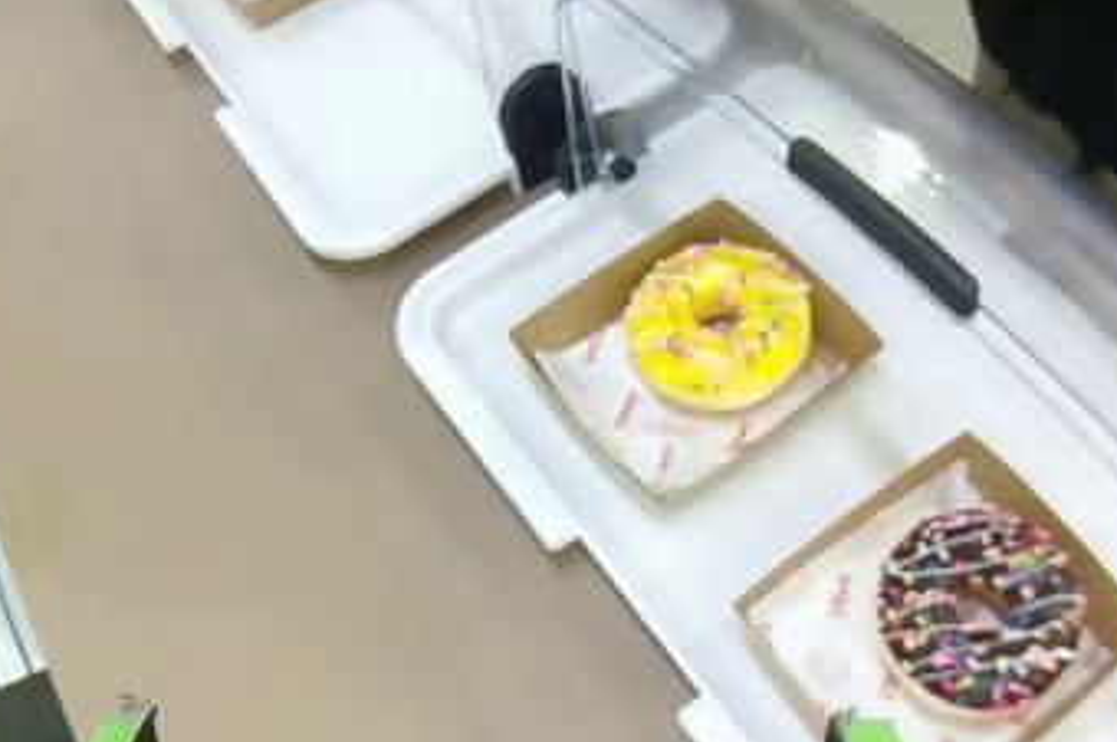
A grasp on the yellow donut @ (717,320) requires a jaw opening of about 0.093 meters.
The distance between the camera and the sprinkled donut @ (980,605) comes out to 0.469 meters.
